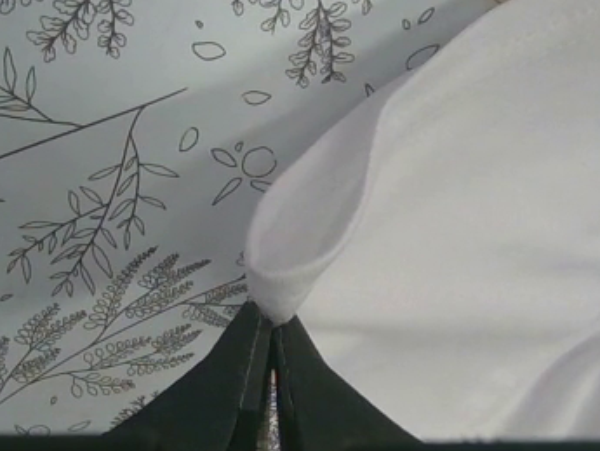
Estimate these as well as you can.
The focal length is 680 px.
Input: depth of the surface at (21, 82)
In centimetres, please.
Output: 13.9 centimetres.
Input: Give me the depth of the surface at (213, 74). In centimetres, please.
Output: 14.9 centimetres.
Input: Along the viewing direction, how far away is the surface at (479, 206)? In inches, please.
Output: 6.9 inches.
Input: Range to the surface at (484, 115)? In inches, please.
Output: 6.4 inches.
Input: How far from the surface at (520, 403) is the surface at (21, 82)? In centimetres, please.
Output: 17.2 centimetres.
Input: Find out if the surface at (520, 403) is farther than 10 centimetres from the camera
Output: Yep.
